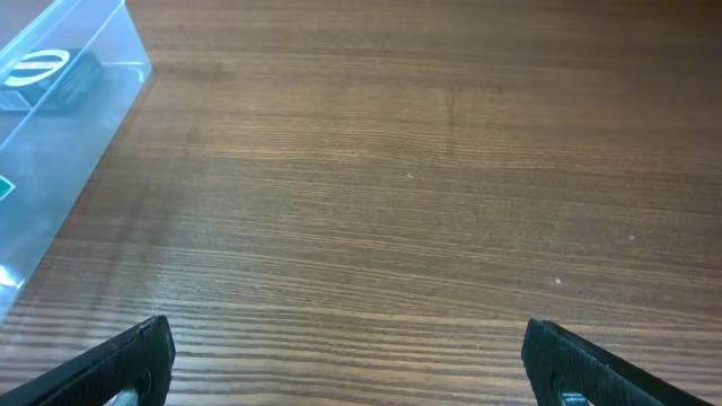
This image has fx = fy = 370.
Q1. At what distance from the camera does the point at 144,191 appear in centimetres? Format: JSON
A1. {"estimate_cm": 27.0}

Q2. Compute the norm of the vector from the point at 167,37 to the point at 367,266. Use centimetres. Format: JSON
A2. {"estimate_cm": 35.6}

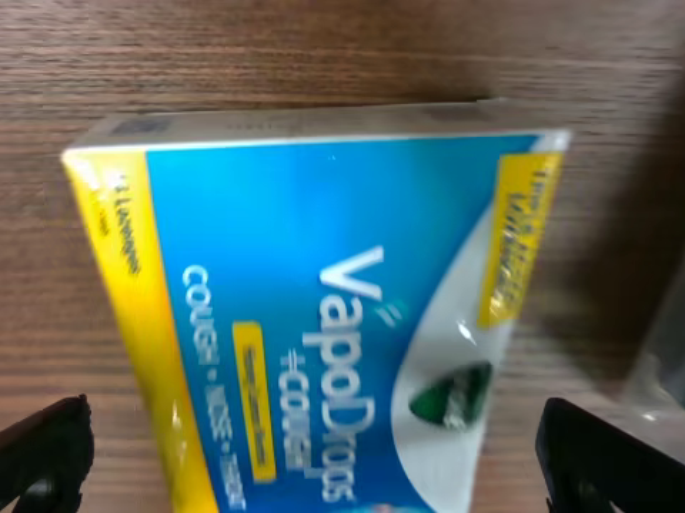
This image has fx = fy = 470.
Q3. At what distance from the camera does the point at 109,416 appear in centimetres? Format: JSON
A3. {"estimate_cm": 13.2}

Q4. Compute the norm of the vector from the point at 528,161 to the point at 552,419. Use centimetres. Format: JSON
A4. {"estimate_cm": 5.1}

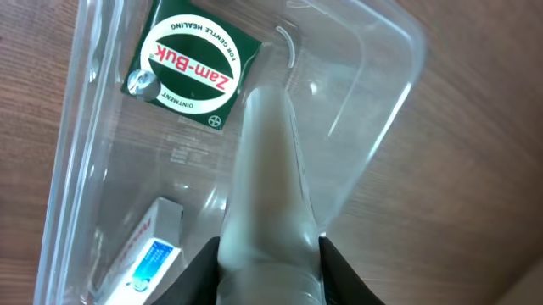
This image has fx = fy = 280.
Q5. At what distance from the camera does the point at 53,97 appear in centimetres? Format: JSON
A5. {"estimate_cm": 17.1}

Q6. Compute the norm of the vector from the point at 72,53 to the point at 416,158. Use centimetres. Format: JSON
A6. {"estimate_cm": 32.9}

